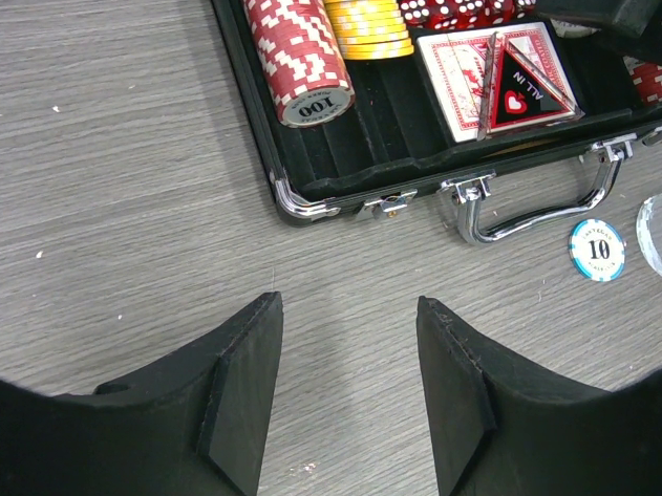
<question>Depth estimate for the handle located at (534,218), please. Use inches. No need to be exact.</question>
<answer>10in, roughly.</answer>
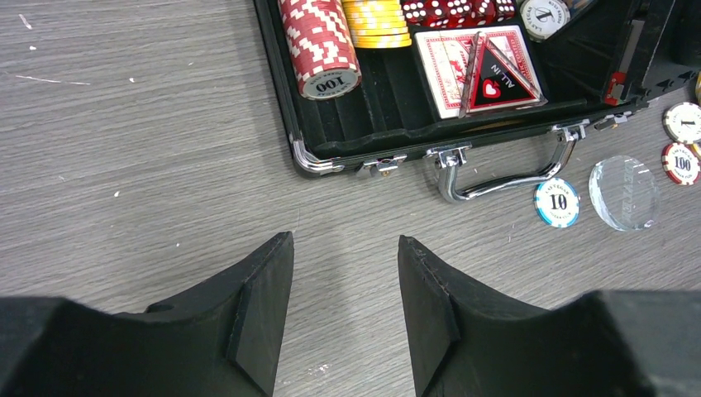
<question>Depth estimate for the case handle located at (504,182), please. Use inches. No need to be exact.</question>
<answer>10in, roughly.</answer>
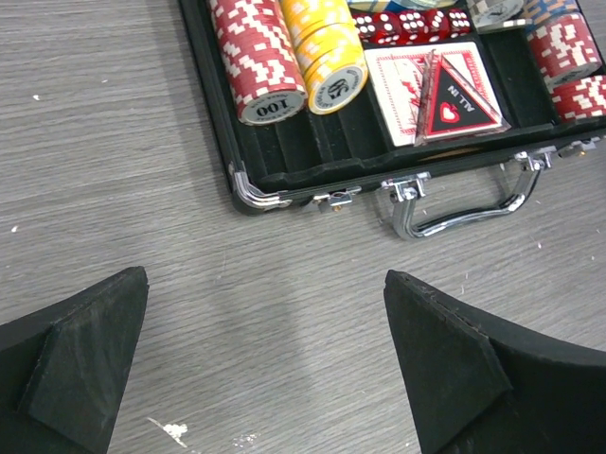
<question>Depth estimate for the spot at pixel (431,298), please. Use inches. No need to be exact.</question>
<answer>4in, roughly.</answer>
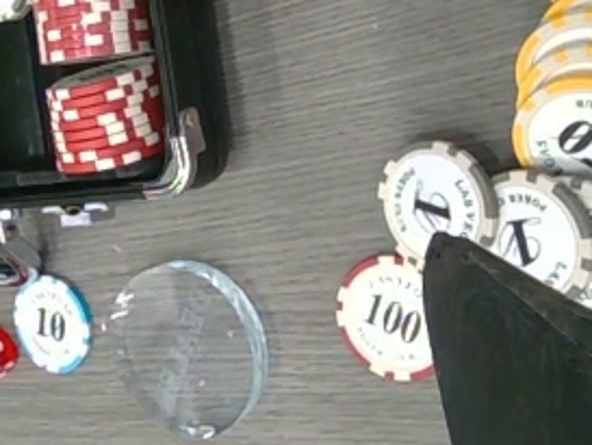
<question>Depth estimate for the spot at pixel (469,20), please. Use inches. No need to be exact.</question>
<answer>11in, roughly.</answer>
